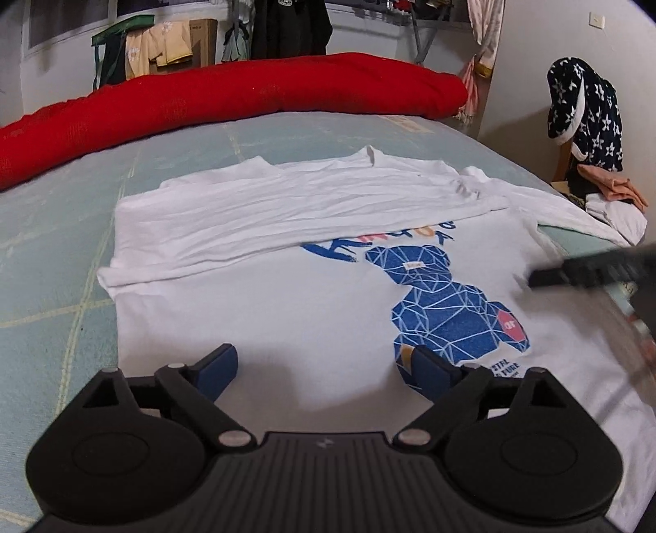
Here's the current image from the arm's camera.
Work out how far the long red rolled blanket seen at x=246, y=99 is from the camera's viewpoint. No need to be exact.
The depth is 50cm.
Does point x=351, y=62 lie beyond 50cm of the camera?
yes
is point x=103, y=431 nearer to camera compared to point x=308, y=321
yes
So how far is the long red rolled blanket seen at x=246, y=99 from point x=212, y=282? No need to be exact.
roughly 47cm
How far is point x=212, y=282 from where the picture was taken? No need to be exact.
18cm, roughly.
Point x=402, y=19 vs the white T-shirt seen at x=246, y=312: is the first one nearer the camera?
no
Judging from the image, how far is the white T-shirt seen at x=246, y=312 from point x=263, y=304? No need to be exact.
Roughly 1cm in a straight line.
